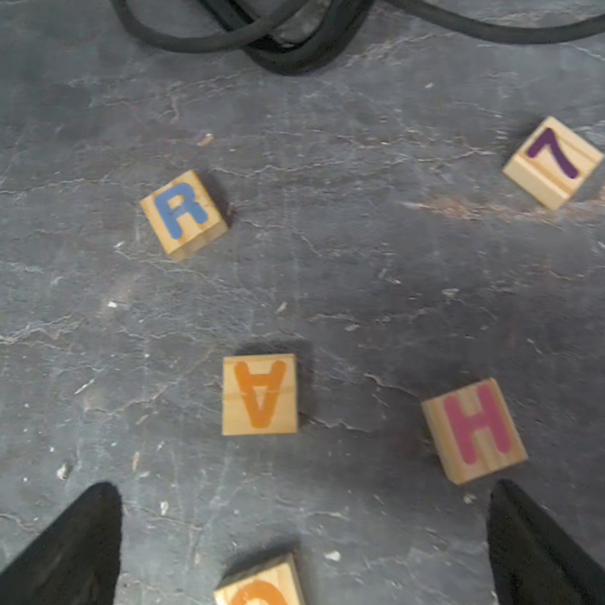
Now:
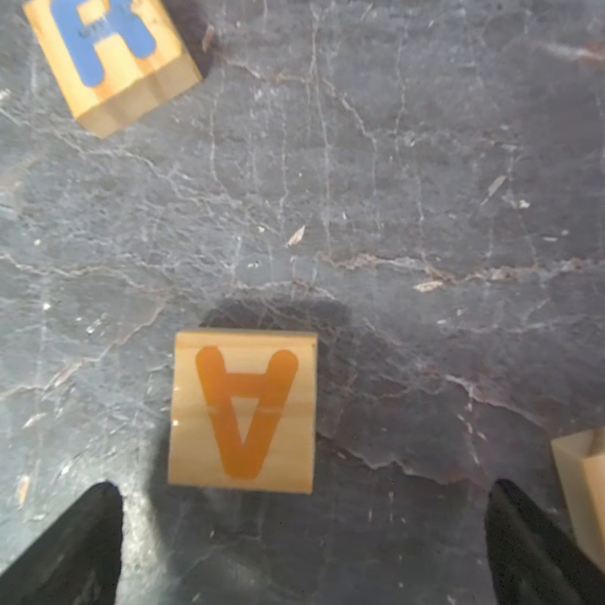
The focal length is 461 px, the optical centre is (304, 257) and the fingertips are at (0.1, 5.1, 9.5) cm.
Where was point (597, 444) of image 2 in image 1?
[438, 397]
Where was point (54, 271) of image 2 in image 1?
[151, 336]
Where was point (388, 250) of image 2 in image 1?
[330, 310]
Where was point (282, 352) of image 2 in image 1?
[277, 361]
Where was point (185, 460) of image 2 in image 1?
[231, 421]
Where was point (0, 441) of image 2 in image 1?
[121, 434]
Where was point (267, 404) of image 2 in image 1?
[271, 388]
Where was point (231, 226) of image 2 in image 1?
[247, 304]
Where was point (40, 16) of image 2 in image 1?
[148, 205]
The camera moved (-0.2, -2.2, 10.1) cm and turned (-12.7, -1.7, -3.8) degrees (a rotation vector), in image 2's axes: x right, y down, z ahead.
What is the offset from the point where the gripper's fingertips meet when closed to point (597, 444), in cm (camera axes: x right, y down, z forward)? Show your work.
In image 1: (438, 397)
Lens distortion: small
Without the rotation = (438, 397) rotated by (12.7, 1.7, 3.8) degrees = (441, 300)
Disparity in x = 441 - 597 = -156 px
Pixels from centre = 441 - 304 = 137 px
Depth = (focal length * move right - pixels from centre * move ahead) / disparity = (461 * (-0.2) - 137 * 10.1) / (-156) = (-92.2 - 1383.7) / (-156) = -1475.9 / (-156) = 9.5 cm
Right of the camera ~ 6.1 cm
Down from the camera ~ 3.6 cm
Offset = (right, down, depth) - fingertips = (6.1, 3.6, 9.5) - (0.1, 5.1, 9.5) = (6.0, -1.5, 0.0) cm
Would closing now pinch that exact spot? no
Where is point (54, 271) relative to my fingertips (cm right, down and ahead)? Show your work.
In image 1: (151, 336)
Lens distortion: small
Without the rotation = (151, 336) rotated by (12.7, 1.7, 3.8) degrees = (166, 223)
Disparity in x = 166 - 54 = 112 px
Pixels from centre = 166 - 304 = -138 px
Depth = (focal length * move right - pixels from centre * move ahead) / disparity = (461 * (-0.2) - (-138) * 10.1) / 112 = (-92.2 - (-1393.8)) / 112 = 1301.6 / 112 = 11.6 cm
Right of the camera = (x - centre x) * depth / focal length = (54 - 304) * 11.6 / 461 = -6.3 cm
Down from the camera = (y - centre y) * depth / focal length = (271 - 257) * 11.6 / 461 = 0.4 cm
Offset = (right, down, depth) - fingertips = (-6.3, 0.4, 11.6) - (0.1, 5.1, 9.5) = (-6.4, -4.7, 2.1) cm
Would closing now pinch that exact spot? no
